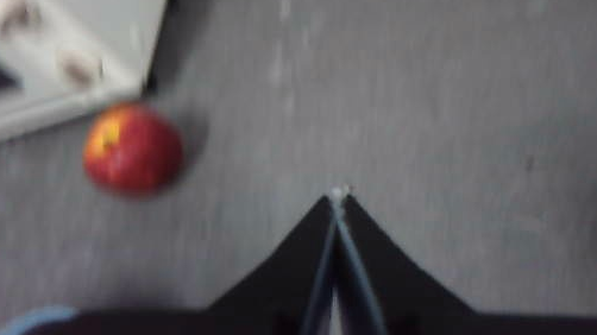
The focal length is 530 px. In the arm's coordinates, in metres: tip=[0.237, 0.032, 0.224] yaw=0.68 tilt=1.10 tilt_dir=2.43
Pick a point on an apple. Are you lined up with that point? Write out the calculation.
Apple: pixel (132, 147)
Spot straight below the gripper: below the image
Gap right in the image ≈ -0.225 m
Gap up in the image ≈ 0.175 m
Image right, in the arm's axes = (cos(yaw), sin(yaw)) = (cos(0.68), sin(0.68)) = (0.778, 0.629)
Image up, in the arm's axes = (-sin(yaw), cos(yaw)) = (-0.629, 0.778)
Move = gap right · image right + gap up · image up = -0.225 · (0.778, 0.629) + 0.175 · (-0.629, 0.778) = (-0.285, -0.005) m
New position = tip + move = (0.237, 0.032) + (-0.285, -0.005) = (-0.048, 0.027) m
Length of the move = √((-0.285)² + (-0.005)²) = 0.285 m
Lined up (within 0.02 m)? 0.285 ≥ 0.02, so no
